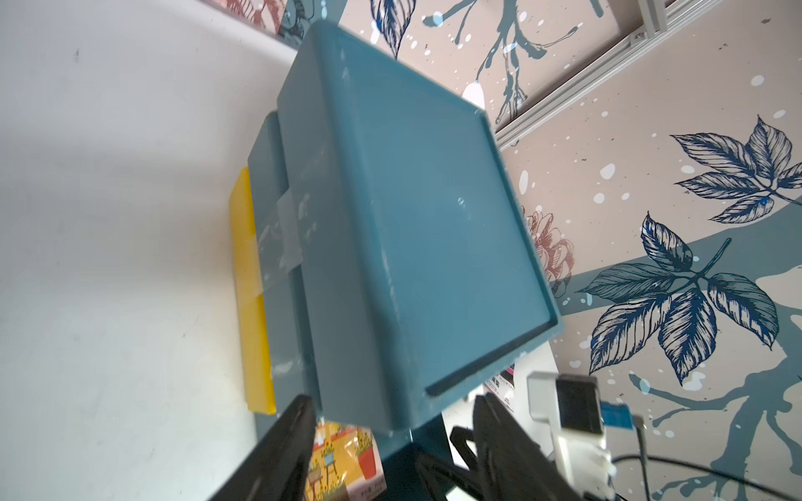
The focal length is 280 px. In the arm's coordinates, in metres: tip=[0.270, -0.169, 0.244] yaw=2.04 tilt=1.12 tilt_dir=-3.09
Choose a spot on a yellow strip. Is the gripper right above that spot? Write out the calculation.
Yellow strip: pixel (260, 395)
Where the gripper would land: (229, 406)
Offset right in the picture ≈ 0.009 m
Offset up in the picture ≈ 0.008 m
Picture right, in the arm's axes = (cos(yaw), sin(yaw)) = (cos(2.04), sin(2.04)) = (-0.452, 0.892)
Picture up, in the arm's axes = (-sin(yaw), cos(yaw)) = (-0.892, -0.452)
Move = offset right * picture right + offset up * picture up = 0.009 * (-0.452, 0.892) + 0.008 * (-0.892, -0.452) = (-0.011, 0.004) m
Target = tip + move = (0.270, -0.169) + (-0.011, 0.004) = (0.259, -0.165) m
Distance to move = sqrt((-0.011)^2 + 0.004^2) = 0.012 m
Lined up (within 0.02 m)? 0.012 < 0.02, so yes
